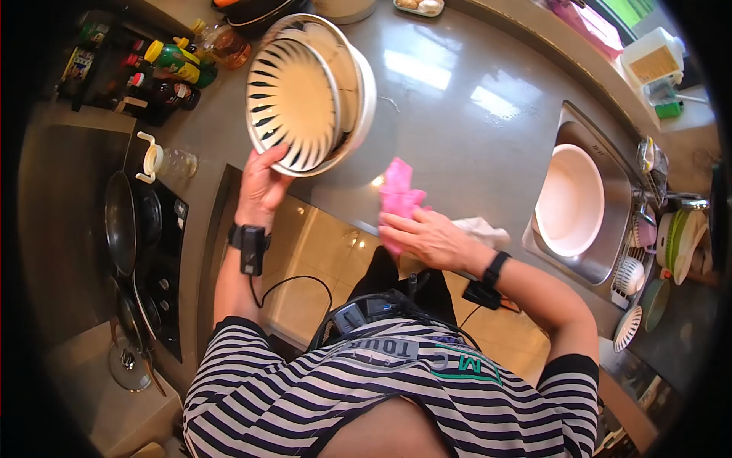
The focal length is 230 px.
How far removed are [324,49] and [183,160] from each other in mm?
459

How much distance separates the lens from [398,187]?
417 millimetres

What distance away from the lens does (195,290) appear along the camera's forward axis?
0.516 metres

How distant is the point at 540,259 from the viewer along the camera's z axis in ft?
1.407

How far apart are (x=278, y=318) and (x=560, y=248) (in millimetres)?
1549

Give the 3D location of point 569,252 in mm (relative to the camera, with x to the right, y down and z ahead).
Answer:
(568, 93, 488)

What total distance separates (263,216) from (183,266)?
462mm

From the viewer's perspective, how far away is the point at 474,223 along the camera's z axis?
0.401m

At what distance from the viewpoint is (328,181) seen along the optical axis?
1.472ft

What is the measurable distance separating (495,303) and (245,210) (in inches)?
16.62

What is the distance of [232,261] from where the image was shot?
0.972 ft

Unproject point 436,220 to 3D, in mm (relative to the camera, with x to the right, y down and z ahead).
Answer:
(108, 2, 383)

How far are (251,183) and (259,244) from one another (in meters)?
0.087

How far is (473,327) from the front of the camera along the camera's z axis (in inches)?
50.44

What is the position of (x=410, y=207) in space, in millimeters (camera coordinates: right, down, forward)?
(66, -21, 403)

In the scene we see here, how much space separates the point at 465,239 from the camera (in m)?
0.363

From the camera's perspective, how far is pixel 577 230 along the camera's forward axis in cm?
53.4
